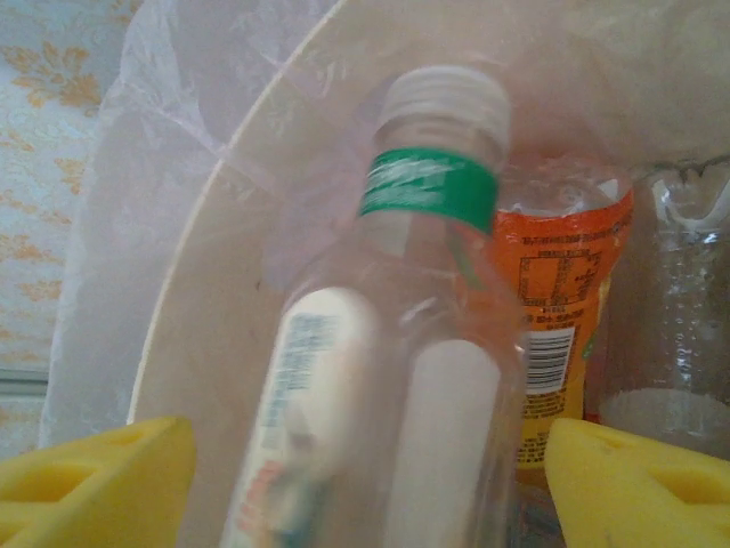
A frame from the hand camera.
- To bring the white barcode label located at (x=549, y=354) into the middle of the view after focusing on the green label located at (x=435, y=182), should I tell the operator to pan right or left?
= right
- Tap the white barcode label located at (x=549, y=354) on its side farthest from the green label located at (x=435, y=182). Does it scoot left or right as the camera sees it?
= left
- Sorting by position in the frame with the highest in the image listed first, which of the green label located at (x=435, y=182) or the white barcode label located at (x=549, y=354) comes first?
= the green label
